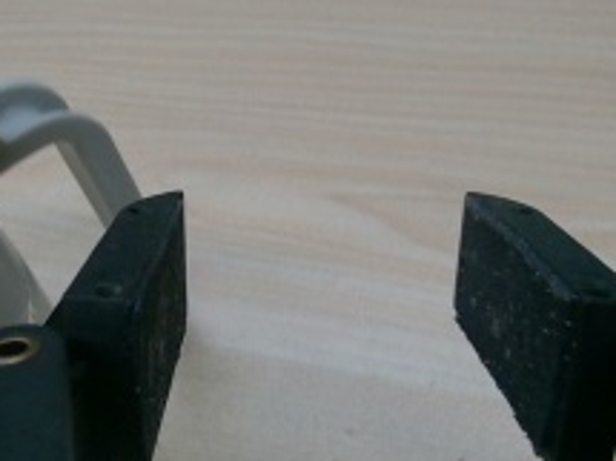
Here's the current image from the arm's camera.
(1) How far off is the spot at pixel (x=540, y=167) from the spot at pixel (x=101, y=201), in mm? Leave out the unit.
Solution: 161
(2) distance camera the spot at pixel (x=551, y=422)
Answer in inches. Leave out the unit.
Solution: 3.1
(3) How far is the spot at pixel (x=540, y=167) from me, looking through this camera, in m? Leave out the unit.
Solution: 0.240
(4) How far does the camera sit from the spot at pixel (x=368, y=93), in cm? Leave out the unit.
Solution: 27.7
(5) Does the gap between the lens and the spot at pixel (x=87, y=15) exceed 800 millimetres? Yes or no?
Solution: no
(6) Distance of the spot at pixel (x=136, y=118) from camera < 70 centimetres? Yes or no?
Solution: yes
